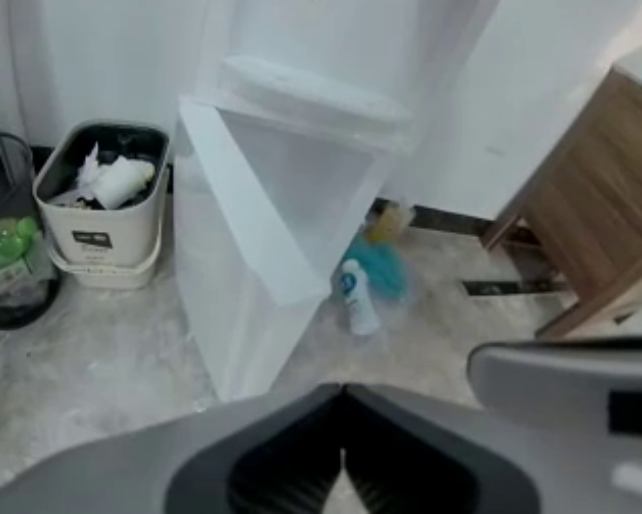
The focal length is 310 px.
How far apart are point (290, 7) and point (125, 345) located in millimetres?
556

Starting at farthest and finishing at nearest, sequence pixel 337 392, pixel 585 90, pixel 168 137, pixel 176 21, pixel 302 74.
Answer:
pixel 585 90 → pixel 168 137 → pixel 176 21 → pixel 302 74 → pixel 337 392

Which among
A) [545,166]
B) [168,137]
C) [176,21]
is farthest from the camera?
[545,166]

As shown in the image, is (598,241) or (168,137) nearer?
(168,137)

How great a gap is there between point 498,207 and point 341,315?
70.2 centimetres

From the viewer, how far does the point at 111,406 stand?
41.5 cm

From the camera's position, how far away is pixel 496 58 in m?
0.56

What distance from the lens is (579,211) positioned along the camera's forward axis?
72.1cm

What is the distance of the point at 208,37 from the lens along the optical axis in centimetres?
25.5

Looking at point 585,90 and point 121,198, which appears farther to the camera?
point 585,90

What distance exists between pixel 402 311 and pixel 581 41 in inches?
32.99

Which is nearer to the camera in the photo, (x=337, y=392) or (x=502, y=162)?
(x=337, y=392)

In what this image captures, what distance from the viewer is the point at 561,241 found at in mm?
768

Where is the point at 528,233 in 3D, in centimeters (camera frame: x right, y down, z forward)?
(77.3, -7.9, 101.2)

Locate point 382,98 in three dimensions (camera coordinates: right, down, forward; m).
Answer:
(0.075, -0.194, 0.346)

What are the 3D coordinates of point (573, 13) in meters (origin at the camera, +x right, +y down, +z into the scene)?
(0.594, -0.565, 0.466)

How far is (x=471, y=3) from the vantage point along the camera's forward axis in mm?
249

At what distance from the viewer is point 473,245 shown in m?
0.98

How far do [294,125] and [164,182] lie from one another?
0.27m

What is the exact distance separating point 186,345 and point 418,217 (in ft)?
2.38

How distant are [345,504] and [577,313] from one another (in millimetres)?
789

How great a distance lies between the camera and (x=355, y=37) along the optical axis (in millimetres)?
292

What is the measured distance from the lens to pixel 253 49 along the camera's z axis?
0.935 ft
